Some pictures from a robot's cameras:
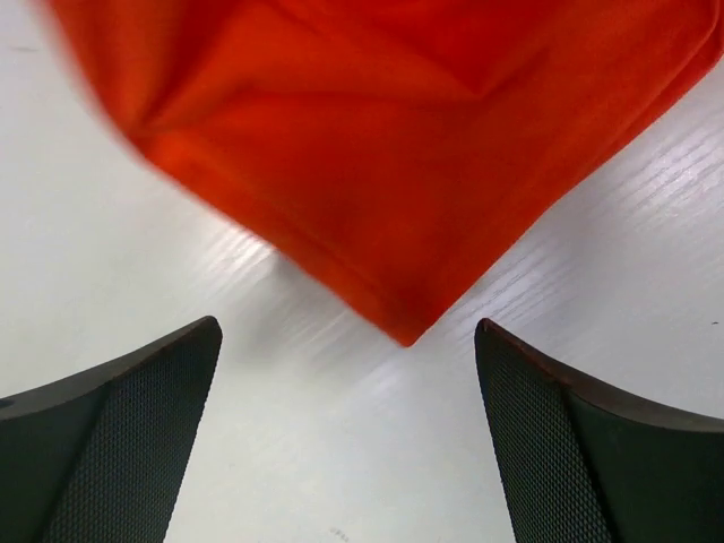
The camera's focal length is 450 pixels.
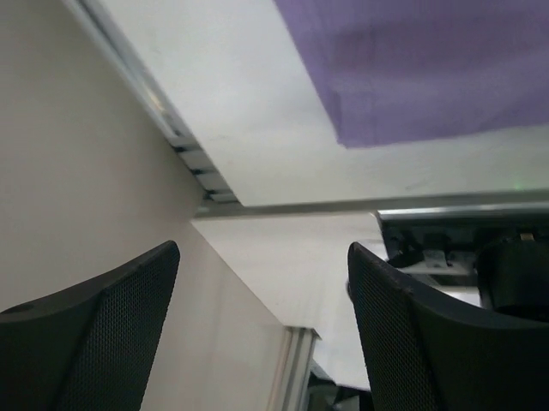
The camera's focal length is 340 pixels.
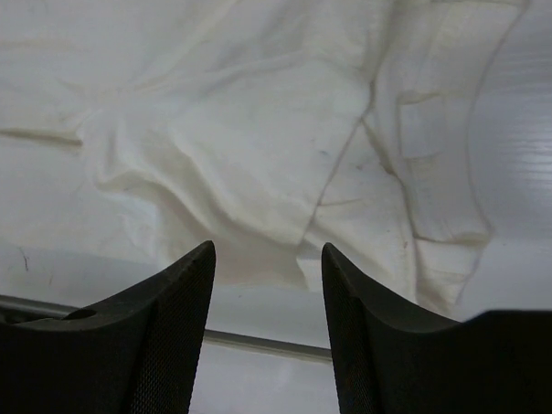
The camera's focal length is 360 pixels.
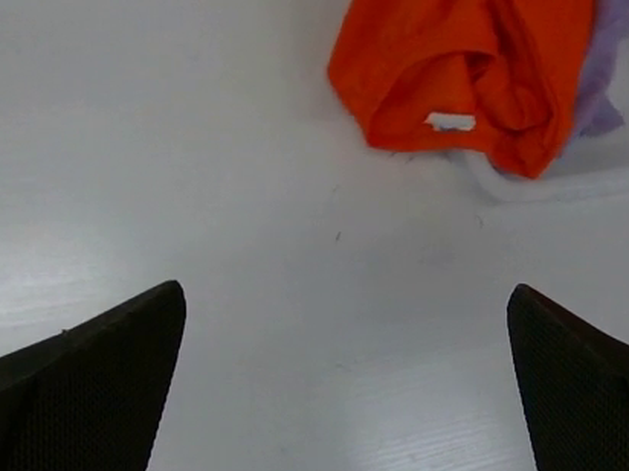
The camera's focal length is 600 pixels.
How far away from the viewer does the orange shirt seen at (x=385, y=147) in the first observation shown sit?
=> 0.161 metres
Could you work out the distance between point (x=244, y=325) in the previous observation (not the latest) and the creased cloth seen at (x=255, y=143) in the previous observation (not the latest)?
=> 0.191 metres
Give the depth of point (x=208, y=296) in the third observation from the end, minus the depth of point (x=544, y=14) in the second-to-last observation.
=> 0.227 metres
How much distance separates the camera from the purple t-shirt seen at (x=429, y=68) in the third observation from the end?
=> 0.178 metres
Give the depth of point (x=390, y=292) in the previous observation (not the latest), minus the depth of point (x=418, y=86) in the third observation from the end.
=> -0.094 metres
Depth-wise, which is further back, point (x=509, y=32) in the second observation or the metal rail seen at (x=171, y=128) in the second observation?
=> The metal rail seen at (x=171, y=128) in the second observation
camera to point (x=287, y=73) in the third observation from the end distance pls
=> 0.203 metres
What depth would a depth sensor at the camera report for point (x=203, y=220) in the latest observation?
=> 0.434 metres
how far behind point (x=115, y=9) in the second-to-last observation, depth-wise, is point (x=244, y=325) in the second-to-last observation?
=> 0.126 metres
